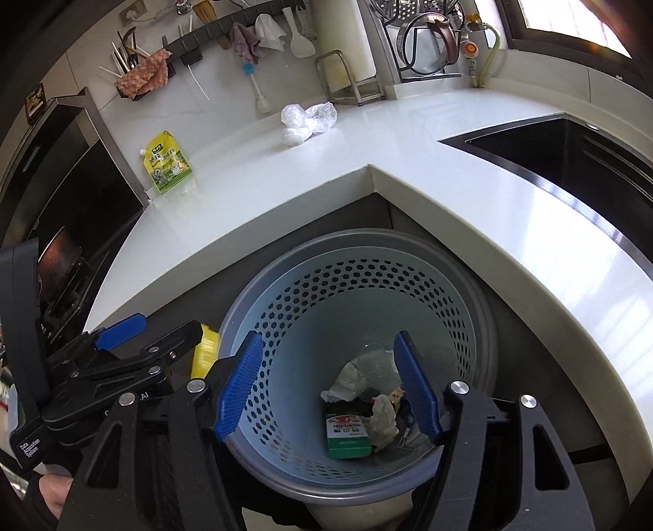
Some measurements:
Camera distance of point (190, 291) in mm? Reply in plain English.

Looks like 273 millimeters.

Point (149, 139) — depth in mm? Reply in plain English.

Roughly 542 millimeters from the viewpoint.

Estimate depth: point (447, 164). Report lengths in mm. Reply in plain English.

Depth: 204 millimeters.

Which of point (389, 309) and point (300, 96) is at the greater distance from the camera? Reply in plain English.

The more distant is point (300, 96).

